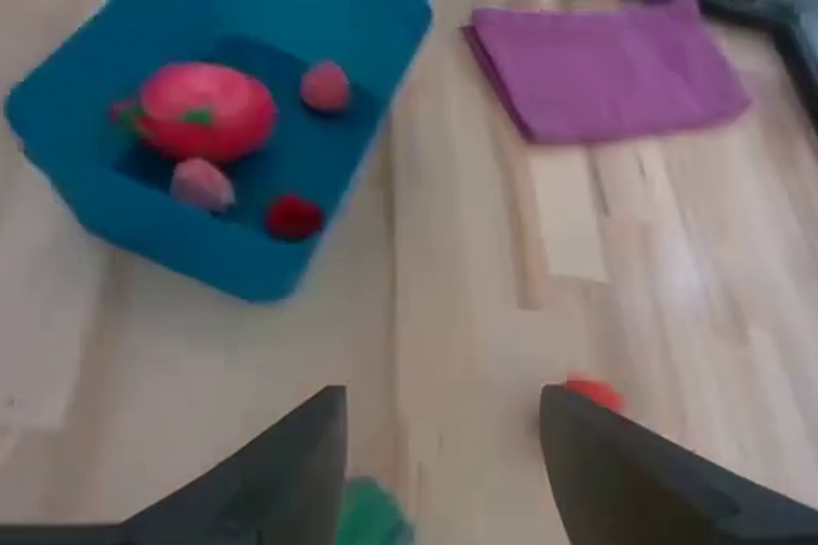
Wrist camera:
[request] Scanning this image right to left, as in Arabic, would you reach the red egg-shaped toy fruit located at (202, 112) before or after the centre?
A) before
B) after
[reply] B
[request] Nudging the small red fruit located at (296, 218) sideways with fingers on its left side in the camera's view: toward the gripper or away from the gripper?
A) toward the gripper
B) away from the gripper
[reply] A
[request] Reading this image like a line of English text, which would you reach first, the red egg-shaped toy fruit located at (202, 112) or the green toy?
A) the red egg-shaped toy fruit
B) the green toy
[reply] A
